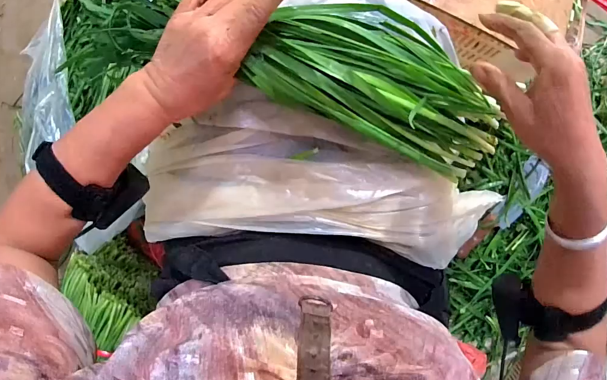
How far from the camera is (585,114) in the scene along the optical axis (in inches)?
7.54

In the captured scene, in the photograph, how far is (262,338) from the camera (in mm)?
211

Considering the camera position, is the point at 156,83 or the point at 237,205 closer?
the point at 156,83

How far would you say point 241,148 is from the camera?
1.175 feet

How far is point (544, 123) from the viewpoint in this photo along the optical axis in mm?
207

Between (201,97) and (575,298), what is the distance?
0.350 m

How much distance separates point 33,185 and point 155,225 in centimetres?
16.1

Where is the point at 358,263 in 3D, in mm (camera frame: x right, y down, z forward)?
(52, 72, 350)

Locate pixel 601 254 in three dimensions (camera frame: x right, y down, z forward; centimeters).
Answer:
(23.5, 5.8, 22.0)

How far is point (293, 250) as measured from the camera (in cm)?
35.4

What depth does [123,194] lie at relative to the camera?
32.3 centimetres

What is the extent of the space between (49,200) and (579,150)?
400 millimetres

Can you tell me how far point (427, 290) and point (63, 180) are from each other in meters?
0.368

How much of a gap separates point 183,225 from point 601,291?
40.5 centimetres

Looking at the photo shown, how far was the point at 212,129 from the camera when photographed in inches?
14.18

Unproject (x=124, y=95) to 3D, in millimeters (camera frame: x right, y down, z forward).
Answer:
(-147, -73, 266)

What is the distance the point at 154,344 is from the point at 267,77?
0.718ft

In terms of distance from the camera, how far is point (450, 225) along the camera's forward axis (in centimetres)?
38.4

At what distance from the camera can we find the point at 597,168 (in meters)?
0.200
